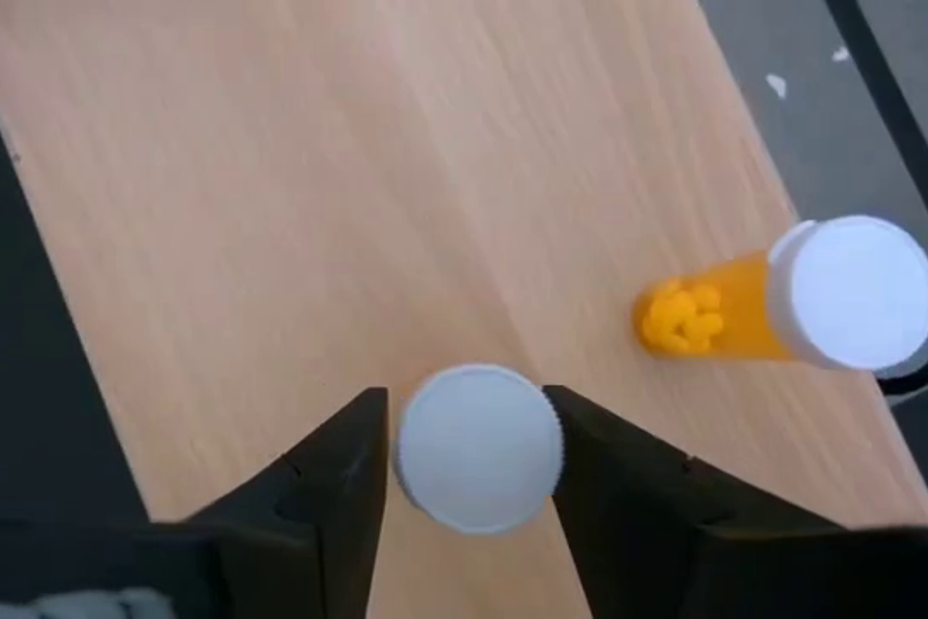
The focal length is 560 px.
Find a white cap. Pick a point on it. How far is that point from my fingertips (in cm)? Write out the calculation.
Where the fingertips would meet: pixel (464, 407), depth: about 10.9 cm
White cap: pixel (478, 458), depth: about 9.4 cm
Ahead = object depth - fingertip depth = 9.4 - 10.9 = -1.5 cm
Right of the fingertips: about 0.1 cm
Down from the fingertips: about 0.6 cm
Total distance = sqrt(ahead^2 + right^2 + down^2) = sqrt((-1.5)^2 + 0.1^2 + 0.6^2) = 1.6 cm
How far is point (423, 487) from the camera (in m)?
0.094
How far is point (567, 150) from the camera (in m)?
0.159
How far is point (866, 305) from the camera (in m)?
0.094
